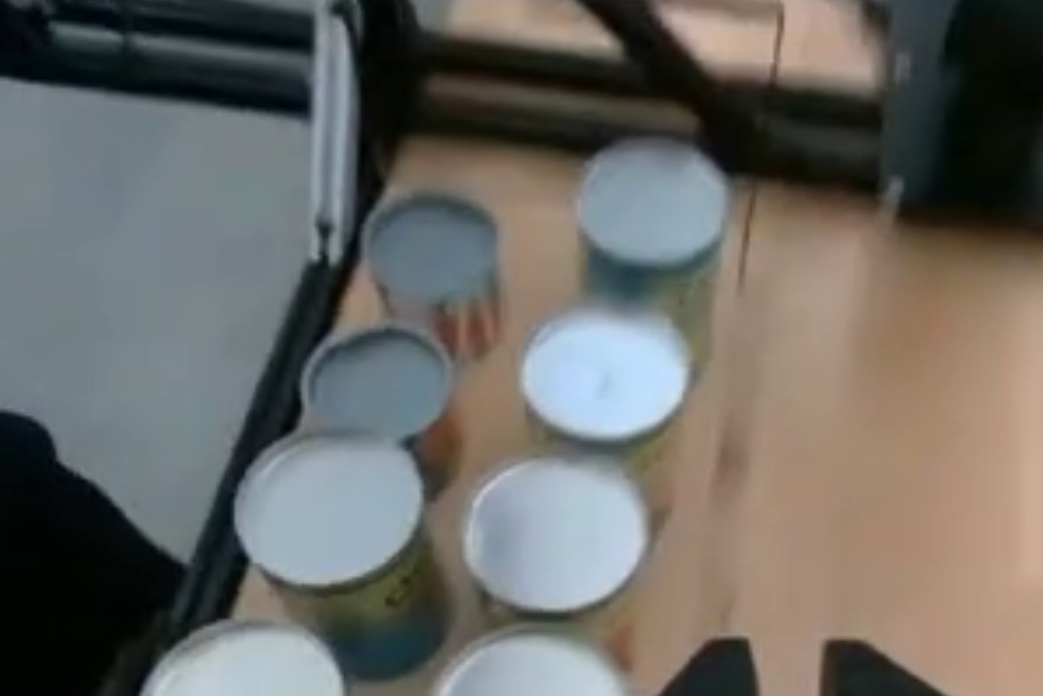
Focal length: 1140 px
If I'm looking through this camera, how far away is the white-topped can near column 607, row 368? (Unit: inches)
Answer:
17.5 in.
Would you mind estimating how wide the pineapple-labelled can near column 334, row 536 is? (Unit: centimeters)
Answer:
6.0 cm.
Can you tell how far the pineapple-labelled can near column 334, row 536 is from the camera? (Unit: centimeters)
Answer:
41.0 cm.
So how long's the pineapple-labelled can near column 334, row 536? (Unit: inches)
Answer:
4.1 in.
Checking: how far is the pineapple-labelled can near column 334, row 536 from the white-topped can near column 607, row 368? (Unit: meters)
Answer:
0.122 m.
